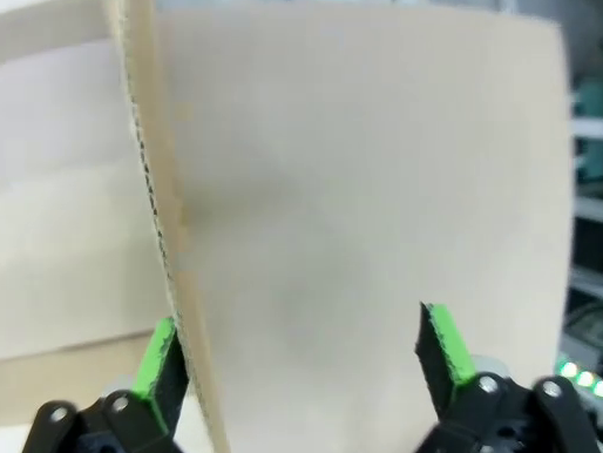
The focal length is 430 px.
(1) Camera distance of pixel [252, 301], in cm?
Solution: 37.5
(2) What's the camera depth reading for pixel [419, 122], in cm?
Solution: 39.2
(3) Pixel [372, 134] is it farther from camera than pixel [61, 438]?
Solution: Yep
